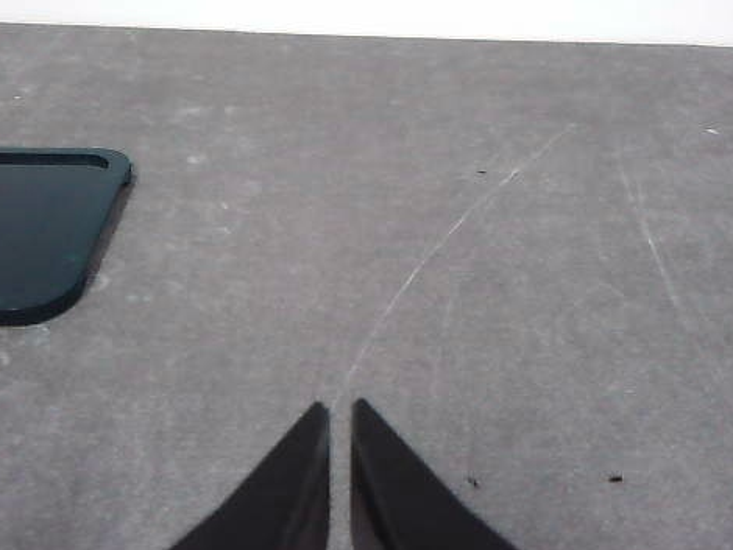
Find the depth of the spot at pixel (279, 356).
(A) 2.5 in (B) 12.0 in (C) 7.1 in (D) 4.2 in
B
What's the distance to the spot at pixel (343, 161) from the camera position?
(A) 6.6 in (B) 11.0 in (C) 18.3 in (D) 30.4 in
C
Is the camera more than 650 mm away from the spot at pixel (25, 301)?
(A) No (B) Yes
A
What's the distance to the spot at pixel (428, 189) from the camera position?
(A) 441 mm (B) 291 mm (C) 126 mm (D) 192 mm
A
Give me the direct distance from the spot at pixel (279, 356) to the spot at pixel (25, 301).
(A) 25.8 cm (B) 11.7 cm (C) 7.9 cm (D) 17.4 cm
B
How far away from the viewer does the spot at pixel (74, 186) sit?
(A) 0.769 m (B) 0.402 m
B
